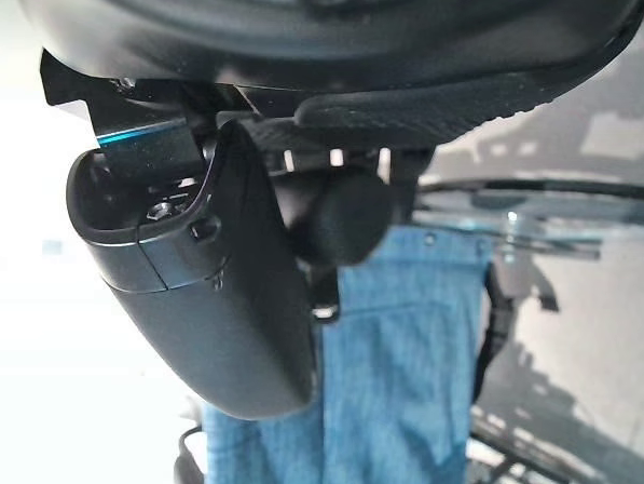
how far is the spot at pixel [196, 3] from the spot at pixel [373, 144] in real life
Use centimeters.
5.0 centimetres
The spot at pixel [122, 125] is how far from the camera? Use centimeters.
5.5 centimetres
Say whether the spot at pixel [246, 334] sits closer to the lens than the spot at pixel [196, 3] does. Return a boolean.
false
